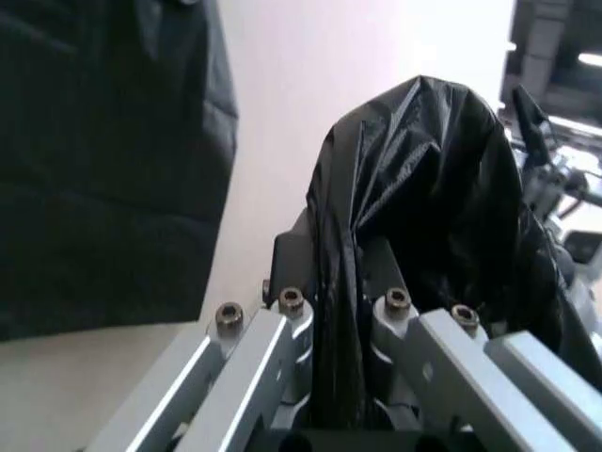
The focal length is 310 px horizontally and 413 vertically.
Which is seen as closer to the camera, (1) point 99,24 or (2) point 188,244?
(1) point 99,24

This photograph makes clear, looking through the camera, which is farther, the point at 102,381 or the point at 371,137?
the point at 102,381

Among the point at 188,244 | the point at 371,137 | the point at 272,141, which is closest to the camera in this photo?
the point at 371,137

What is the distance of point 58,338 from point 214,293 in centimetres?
22.4

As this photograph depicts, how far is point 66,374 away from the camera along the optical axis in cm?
37.7

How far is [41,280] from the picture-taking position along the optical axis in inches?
11.64

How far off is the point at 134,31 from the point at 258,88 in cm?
20.8

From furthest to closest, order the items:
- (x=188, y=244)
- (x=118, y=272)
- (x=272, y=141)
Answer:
(x=272, y=141), (x=188, y=244), (x=118, y=272)

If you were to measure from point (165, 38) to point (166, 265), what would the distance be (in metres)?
0.21

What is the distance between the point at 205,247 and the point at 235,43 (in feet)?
0.73

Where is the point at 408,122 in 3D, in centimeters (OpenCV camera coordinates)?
(4.6, -3.3, 13.1)

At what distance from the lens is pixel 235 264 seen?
56.4cm

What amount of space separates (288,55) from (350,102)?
0.847 feet

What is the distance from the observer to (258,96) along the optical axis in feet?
1.62

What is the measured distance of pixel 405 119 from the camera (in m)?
0.13

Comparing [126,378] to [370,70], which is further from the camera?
[370,70]

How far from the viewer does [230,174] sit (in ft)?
1.54

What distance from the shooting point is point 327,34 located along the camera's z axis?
23.46 inches

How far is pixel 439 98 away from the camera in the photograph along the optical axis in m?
0.14

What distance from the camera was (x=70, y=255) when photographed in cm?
31.2

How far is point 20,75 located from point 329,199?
286mm

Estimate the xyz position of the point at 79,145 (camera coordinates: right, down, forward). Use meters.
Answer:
(-0.214, -0.059, 0.295)

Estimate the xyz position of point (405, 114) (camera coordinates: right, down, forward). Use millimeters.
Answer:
(45, -36, 131)
